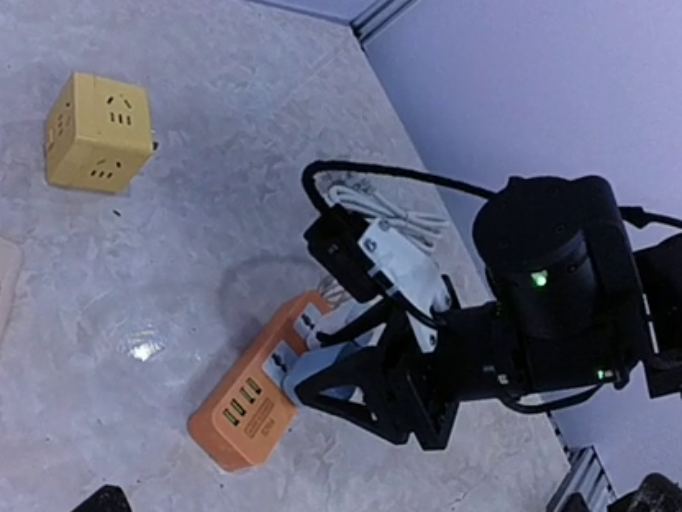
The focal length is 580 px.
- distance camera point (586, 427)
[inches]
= 30.7
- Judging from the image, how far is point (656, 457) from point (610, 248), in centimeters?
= 65.3
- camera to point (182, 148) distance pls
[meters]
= 0.478
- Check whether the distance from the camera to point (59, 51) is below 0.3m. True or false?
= false
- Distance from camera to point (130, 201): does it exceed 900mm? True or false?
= false
